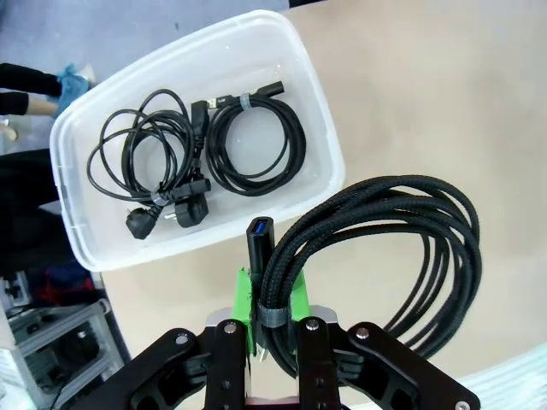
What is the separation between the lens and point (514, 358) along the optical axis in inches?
14.21

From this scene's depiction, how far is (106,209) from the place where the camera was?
0.40m

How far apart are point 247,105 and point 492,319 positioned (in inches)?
18.26

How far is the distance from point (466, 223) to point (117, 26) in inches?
73.94

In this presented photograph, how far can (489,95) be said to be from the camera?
13.22 inches

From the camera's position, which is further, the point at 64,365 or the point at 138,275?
the point at 64,365

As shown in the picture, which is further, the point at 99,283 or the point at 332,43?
the point at 99,283

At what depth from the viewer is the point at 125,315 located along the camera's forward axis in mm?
462

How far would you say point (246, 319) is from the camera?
0.11 meters

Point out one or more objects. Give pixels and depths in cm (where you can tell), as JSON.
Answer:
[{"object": "tied coil", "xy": [255, 145], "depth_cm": 38.6}, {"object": "bin", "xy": [72, 226], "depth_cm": 32.8}, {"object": "braided cable", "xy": [376, 255]}]

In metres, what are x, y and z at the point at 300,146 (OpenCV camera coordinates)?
(0.032, -0.075, 0.352)

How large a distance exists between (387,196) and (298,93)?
0.28 m

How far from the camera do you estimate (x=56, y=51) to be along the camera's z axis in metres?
1.45

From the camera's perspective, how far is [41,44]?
1.47 m

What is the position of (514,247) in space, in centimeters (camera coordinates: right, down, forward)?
(34.9, 5.2, 35.0)

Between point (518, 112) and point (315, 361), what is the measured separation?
18.03 inches

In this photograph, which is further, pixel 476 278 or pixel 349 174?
pixel 349 174

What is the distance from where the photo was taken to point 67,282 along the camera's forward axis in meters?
1.26
